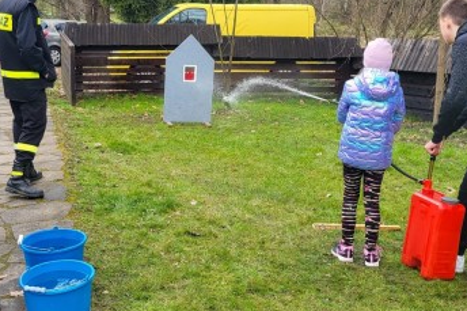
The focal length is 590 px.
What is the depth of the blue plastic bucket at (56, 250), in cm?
332.0
